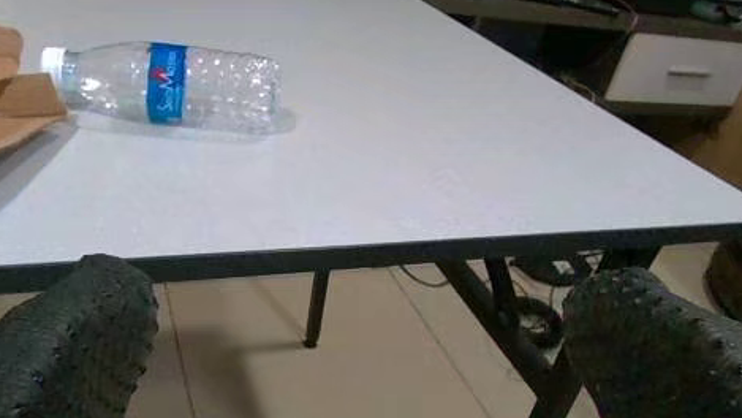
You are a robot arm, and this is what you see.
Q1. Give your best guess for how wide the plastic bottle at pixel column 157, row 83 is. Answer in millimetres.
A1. Maybe 53 millimetres.

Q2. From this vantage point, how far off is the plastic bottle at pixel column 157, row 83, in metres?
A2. Maybe 0.413 metres.

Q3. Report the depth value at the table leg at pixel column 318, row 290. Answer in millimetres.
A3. Maybe 1224 millimetres.

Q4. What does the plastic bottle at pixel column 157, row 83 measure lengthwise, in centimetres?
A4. About 15.1 centimetres.

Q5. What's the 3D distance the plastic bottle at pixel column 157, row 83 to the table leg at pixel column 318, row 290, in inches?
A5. Approximately 33.1 inches.

